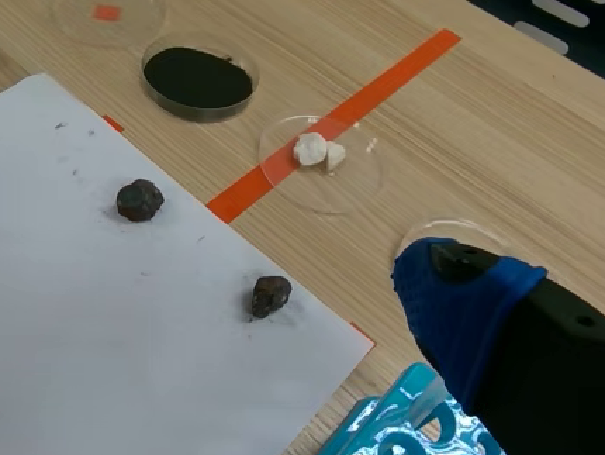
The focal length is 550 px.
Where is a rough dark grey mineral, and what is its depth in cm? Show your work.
Location: (141, 199)
Edges: (123, 216), (154, 186)
Span in the image = sqrt((154 - 123)**2 + (216 - 186)**2) = 43 px
True span ~ 2.6 cm
Distance from the camera = focal length * true span / span in the image = 550 * 2.6 / 43 = 33.3 cm
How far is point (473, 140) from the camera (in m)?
0.418
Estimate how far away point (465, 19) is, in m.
0.511
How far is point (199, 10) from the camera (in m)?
0.463
